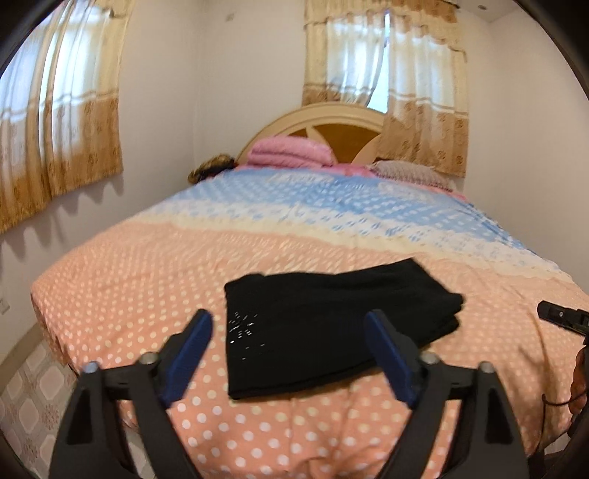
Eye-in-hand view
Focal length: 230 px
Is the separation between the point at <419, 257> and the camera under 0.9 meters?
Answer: yes
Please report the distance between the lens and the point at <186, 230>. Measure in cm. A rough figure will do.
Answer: 53 centimeters
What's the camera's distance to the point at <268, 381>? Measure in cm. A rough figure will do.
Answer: 19 centimeters
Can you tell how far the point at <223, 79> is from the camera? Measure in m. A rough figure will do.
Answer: 1.65 meters
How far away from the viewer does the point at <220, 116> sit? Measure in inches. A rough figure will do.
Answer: 72 inches
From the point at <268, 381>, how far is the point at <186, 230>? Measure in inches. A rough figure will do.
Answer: 18 inches
